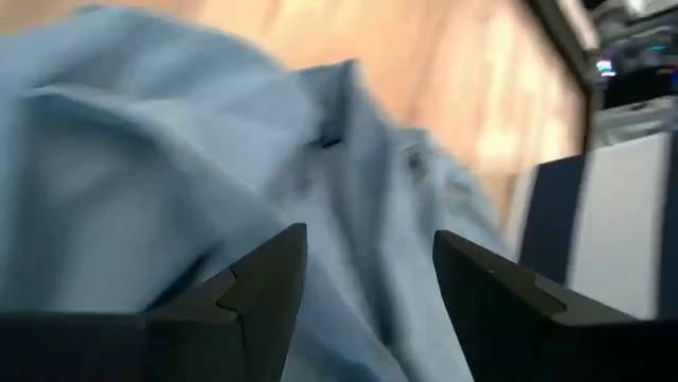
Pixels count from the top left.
the light grey garment seen at (182,148) less than 5 cm from the end effector fingertips
(yes/no) No.
